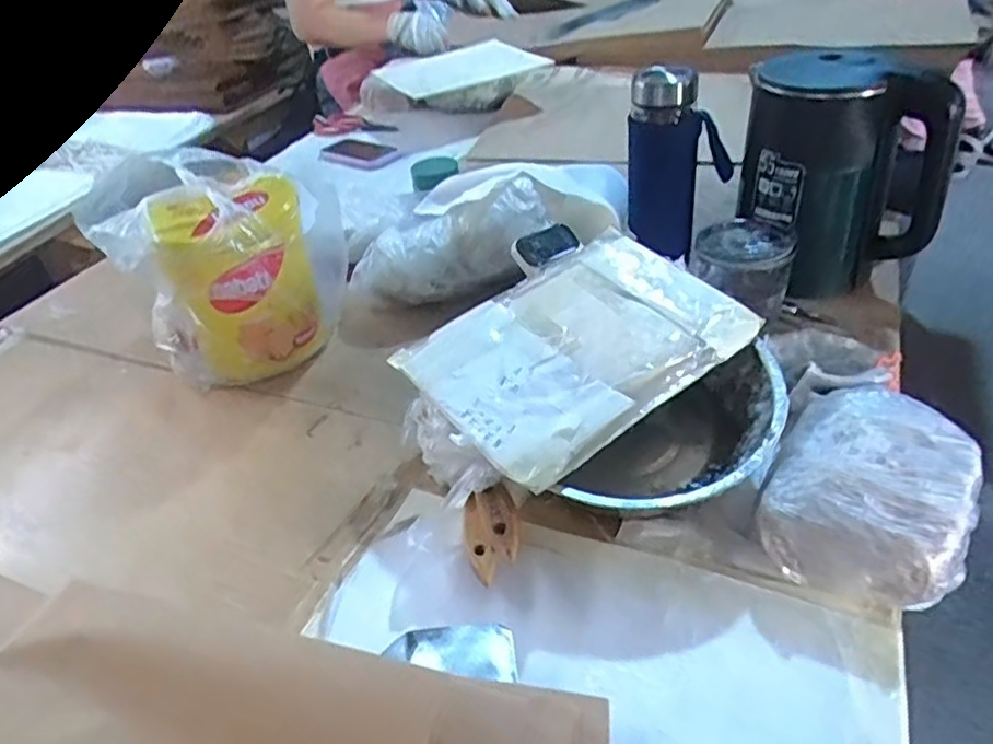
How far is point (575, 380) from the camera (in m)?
0.53
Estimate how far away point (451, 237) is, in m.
0.73
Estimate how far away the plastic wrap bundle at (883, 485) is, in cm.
47.1
